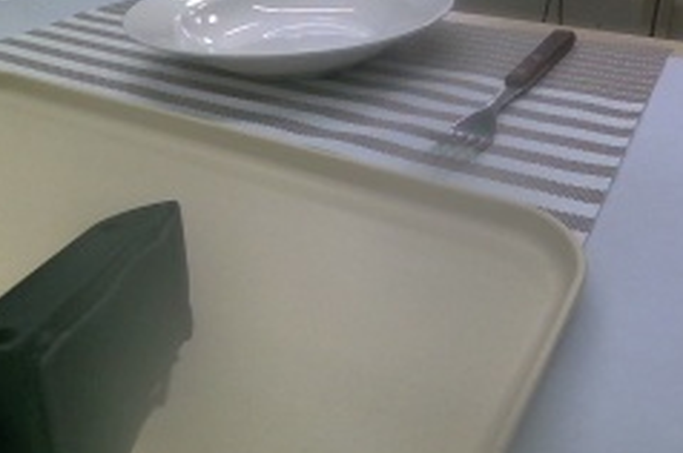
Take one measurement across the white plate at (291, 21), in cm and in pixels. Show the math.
Actual size ≈ 18.7 cm
Edges: (131, 34), (448, 8)
Apparent size = sqrt((448 - 131)^2 + (34 - 8)^2) = 318 px
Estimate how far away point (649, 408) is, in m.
0.169
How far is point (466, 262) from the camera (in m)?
0.220
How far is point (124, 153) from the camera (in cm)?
29.7
